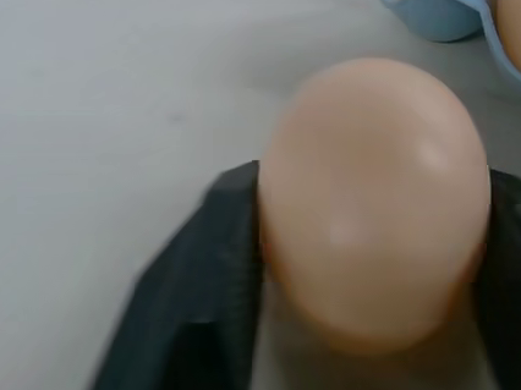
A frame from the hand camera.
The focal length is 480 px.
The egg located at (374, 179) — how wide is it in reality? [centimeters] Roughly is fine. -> I'd estimate 4 centimeters.
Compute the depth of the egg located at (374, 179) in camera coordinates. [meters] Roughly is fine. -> Looks like 0.07 meters.
